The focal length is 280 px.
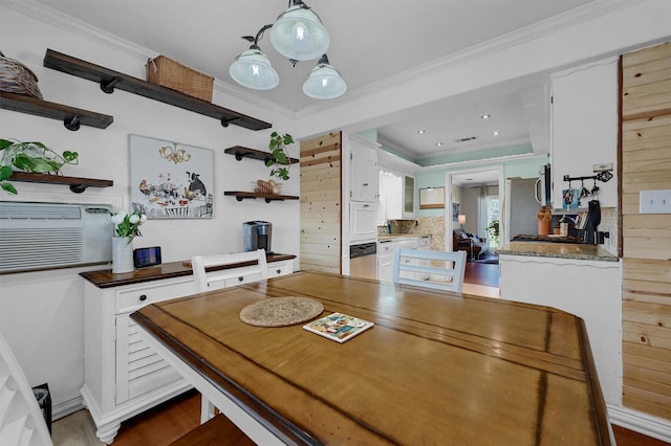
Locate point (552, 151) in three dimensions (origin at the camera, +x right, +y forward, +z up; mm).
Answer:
(1577, 2018, 523)

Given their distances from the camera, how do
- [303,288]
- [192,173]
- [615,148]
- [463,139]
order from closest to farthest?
[303,288], [615,148], [192,173], [463,139]

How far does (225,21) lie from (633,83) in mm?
2570

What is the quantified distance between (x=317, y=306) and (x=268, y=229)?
1714 millimetres

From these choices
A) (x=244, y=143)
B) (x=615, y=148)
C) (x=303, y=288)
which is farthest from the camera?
(x=244, y=143)

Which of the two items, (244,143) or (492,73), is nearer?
(492,73)

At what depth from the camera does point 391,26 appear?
6.20ft

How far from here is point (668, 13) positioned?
1.55 meters

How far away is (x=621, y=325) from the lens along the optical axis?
1684 mm

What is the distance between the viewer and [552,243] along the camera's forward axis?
2686mm

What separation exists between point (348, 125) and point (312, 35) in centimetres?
166

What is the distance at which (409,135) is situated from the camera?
15.0 ft

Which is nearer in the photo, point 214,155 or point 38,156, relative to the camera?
point 38,156

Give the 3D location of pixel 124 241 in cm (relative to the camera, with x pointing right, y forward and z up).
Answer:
(-137, 179, -12)

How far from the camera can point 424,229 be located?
580 cm

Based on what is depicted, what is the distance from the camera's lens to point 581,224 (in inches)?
104

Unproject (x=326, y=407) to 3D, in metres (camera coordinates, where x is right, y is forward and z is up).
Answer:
(-0.02, 0.56, -0.37)

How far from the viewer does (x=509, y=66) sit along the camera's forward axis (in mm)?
2002

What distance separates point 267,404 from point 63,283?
6.57 ft

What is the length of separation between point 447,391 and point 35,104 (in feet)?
7.83

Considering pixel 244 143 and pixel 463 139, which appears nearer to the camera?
pixel 244 143

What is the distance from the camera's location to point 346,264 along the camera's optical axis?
3.14 metres

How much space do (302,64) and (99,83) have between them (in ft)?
4.86
